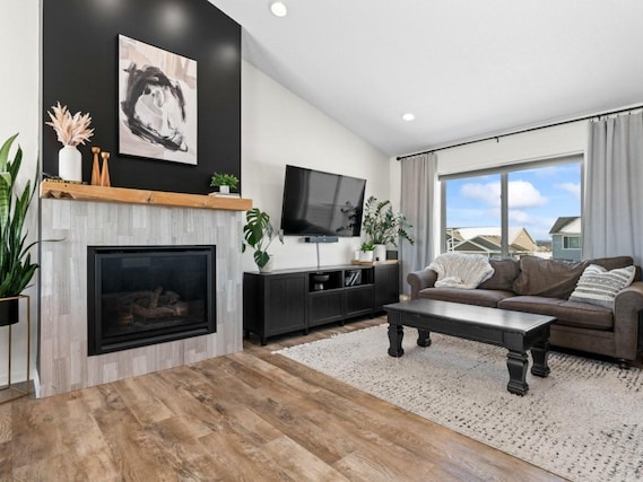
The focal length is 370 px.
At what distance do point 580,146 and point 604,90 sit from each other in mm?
652

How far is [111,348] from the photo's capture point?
2730 millimetres

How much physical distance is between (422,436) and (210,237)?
89.3 inches

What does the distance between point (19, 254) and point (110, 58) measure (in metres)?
1.64

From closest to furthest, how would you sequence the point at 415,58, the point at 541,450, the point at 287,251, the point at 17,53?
1. the point at 541,450
2. the point at 17,53
3. the point at 415,58
4. the point at 287,251

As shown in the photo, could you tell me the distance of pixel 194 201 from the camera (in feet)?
10.1

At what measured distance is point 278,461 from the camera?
1.74 m

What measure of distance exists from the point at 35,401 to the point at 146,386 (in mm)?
666

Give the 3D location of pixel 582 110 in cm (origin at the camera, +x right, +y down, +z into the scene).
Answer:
(277, -139, 395)

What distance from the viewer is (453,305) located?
3302mm

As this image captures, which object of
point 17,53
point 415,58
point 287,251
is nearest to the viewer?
point 17,53

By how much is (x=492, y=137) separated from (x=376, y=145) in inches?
63.0

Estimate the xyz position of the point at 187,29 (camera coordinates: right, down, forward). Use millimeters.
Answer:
(-1215, -1909, 3307)

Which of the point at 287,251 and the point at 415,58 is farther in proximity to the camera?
the point at 287,251

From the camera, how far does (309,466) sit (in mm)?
1698

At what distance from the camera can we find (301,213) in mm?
4419

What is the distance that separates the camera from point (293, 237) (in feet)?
15.0

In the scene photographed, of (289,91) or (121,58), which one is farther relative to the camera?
(289,91)

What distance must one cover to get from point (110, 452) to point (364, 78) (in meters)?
3.87

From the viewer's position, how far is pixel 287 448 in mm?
1843

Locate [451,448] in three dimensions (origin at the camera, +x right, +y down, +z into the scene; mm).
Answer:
(650, 1041, 1853)

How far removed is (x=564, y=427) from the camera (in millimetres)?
2057
